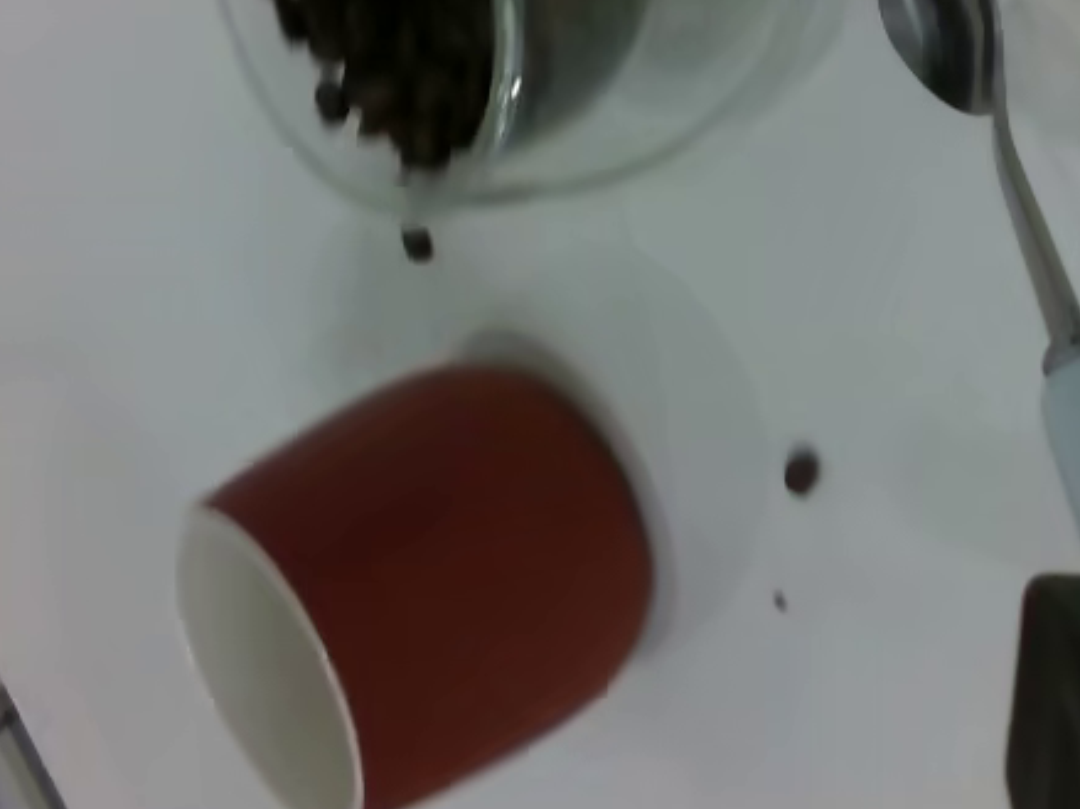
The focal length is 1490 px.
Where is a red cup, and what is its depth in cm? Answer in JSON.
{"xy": [407, 591], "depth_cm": 31.2}
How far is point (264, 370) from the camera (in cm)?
49.6
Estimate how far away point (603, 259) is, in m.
0.344
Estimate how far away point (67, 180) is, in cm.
57.3
